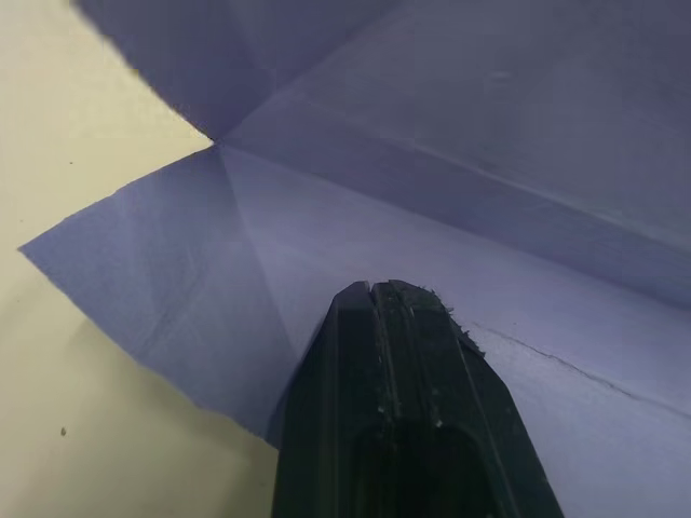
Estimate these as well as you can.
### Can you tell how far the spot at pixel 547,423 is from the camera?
9.2cm

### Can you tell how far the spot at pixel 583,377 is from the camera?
9.9cm

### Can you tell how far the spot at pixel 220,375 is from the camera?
8.5cm

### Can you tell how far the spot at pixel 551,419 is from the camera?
9.3cm

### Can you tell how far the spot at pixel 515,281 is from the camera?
11.1cm

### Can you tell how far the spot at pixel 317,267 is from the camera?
10.8cm

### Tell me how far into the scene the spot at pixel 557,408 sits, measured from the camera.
9.4cm

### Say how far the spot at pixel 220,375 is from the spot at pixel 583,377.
8.2cm

